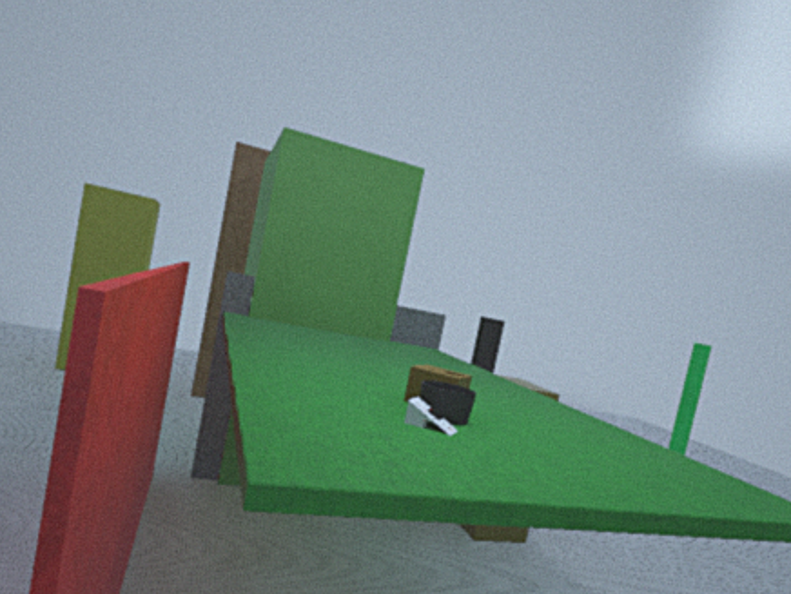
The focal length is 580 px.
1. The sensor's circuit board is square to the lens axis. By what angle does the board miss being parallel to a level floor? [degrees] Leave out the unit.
90
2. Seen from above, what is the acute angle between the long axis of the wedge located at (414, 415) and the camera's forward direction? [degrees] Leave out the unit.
70
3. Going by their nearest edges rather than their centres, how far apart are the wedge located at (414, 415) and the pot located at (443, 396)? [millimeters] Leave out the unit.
20
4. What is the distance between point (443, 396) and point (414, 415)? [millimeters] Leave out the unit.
77
